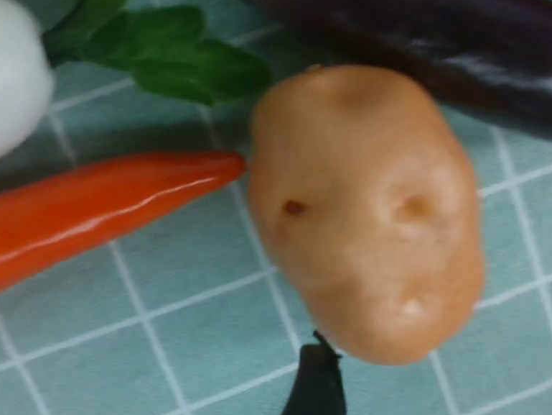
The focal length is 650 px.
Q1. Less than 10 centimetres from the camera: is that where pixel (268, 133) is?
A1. No.

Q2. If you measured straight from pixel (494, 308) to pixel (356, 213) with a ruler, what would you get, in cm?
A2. 9.9 centimetres.

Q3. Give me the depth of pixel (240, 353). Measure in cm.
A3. 23.6 centimetres.

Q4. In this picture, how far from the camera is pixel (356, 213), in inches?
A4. 6.7 inches.

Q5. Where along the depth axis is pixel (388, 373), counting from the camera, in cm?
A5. 24.2 centimetres.

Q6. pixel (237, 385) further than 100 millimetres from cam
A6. Yes.

